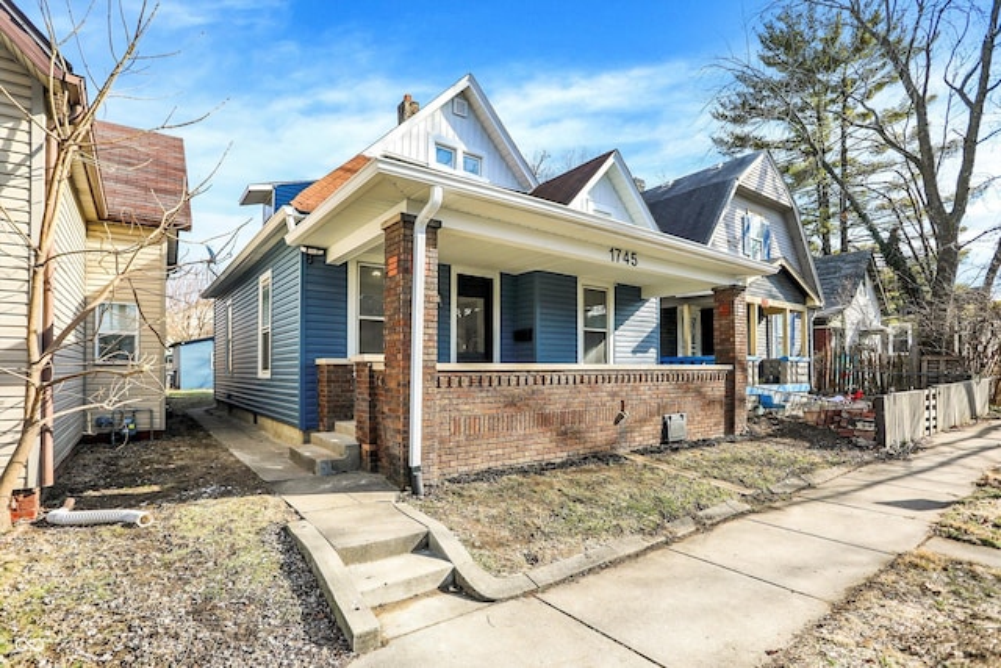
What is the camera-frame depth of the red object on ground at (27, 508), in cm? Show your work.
Edges: (25, 489), (25, 521)
True size parallel to the image plane ≈ 25.5 cm
Apparent size = 521 - 489 = 32 px
Focal length ≈ 520 px
Distance from the camera = focal length * true size / apparent size = 520 * 25.5 / 32 = 414.4 cm
